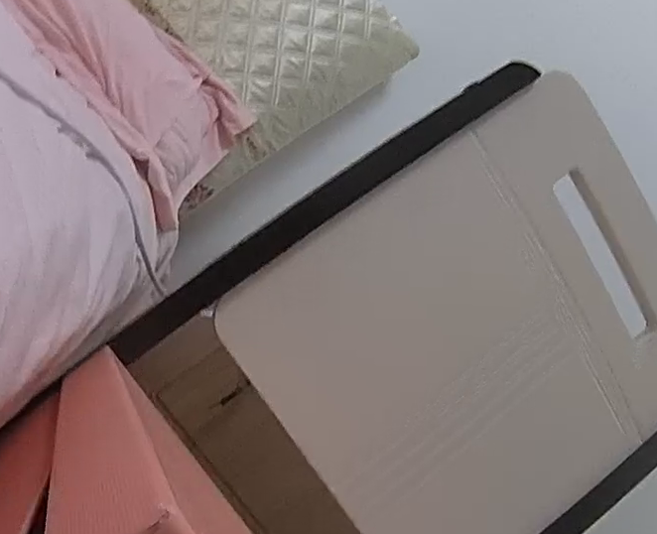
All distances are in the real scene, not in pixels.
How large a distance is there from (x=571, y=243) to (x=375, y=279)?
0.156 meters

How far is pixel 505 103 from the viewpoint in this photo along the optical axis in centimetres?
52.1

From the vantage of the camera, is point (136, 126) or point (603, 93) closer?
point (136, 126)

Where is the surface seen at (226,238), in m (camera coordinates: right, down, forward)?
(-0.175, -0.051, 1.294)

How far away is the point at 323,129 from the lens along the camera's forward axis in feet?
4.315

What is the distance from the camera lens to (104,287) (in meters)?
0.399

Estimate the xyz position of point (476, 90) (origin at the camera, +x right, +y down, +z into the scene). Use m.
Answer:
(0.105, -0.126, 0.512)

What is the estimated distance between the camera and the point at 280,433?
92.4cm

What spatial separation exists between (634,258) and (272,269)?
284mm

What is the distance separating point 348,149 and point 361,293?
0.864 m

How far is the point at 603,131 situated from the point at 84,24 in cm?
56.4

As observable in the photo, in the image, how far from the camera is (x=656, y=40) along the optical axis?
144.4 cm

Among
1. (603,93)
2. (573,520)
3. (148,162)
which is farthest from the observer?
(603,93)

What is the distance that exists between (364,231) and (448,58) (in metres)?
0.952

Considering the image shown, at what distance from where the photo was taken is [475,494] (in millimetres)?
515

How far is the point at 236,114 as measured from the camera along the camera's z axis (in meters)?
1.174

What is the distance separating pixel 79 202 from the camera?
1.116ft

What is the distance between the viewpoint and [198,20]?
46.05 inches

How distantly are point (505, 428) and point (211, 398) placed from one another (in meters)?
0.453

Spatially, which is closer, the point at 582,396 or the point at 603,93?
the point at 582,396

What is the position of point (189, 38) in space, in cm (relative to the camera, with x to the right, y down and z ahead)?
(-21.6, -38.0, 116.8)

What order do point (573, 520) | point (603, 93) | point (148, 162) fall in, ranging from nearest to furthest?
point (573, 520) < point (148, 162) < point (603, 93)
